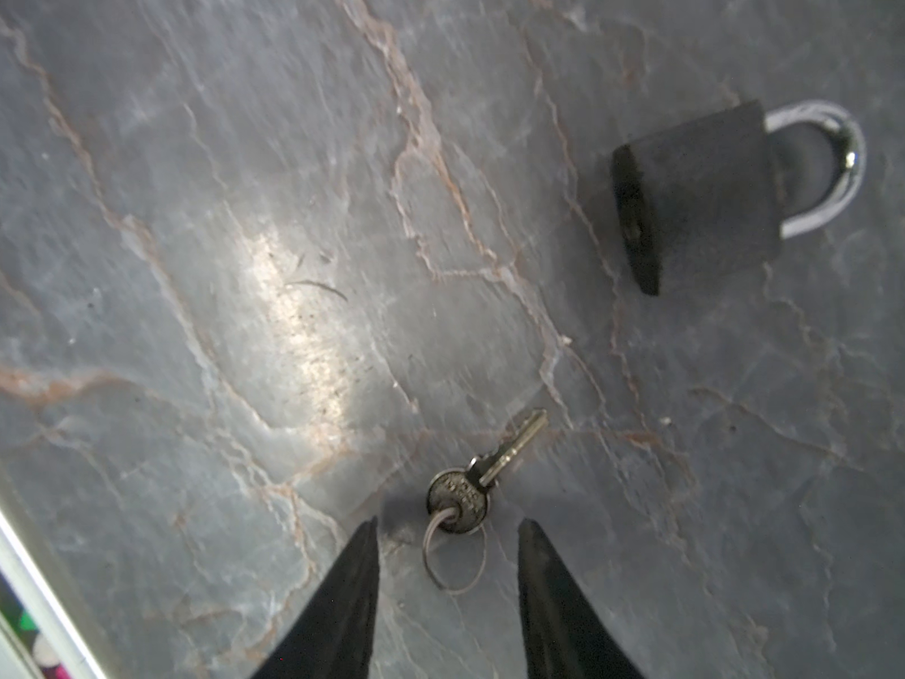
How long is the padlock, in cm? Roughly is fine. Reply in plain English. -> around 6 cm
width of the padlock, in cm? Roughly is fine. Reply in plain English. -> Roughly 3 cm.
Which of the two, the padlock or the key @ (458, 486), is further from the camera? Reply in plain English. -> It would be the key.
